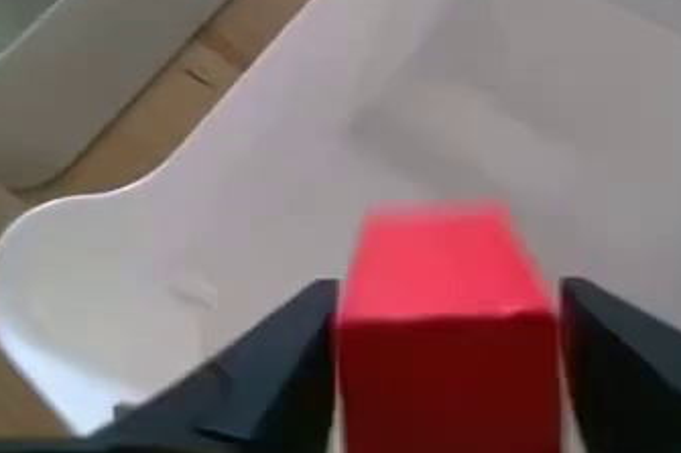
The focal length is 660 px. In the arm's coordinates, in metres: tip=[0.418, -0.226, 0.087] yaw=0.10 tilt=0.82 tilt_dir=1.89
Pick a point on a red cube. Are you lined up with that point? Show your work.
Red cube: at (450, 358)
Going straight down, the gripper lands at: (457, 305)
Offset right in the image ≈ 0.002 m
Offset up in the image ≈ -0.013 m
Image right, in the arm's axes = (cos(yaw), sin(yaw)) = (cos(0.10), sin(0.10)) = (0.995, 0.100)
Image up, in the arm's axes = (-sin(yaw), cos(yaw)) = (-0.100, 0.995)
Move = offset right × image right + offset up × image up = 0.002 × (0.995, 0.100) + (-0.013) × (-0.100, 0.995) = (0.003, -0.013) m
Target = tip + move = (0.418, -0.226) + (0.003, -0.013) = (0.421, -0.239) m
Distance to move = √(0.003² + (-0.013)²) = 0.013 m
Lined up (within 0.02 m)? 0.013 < 0.02, so yes
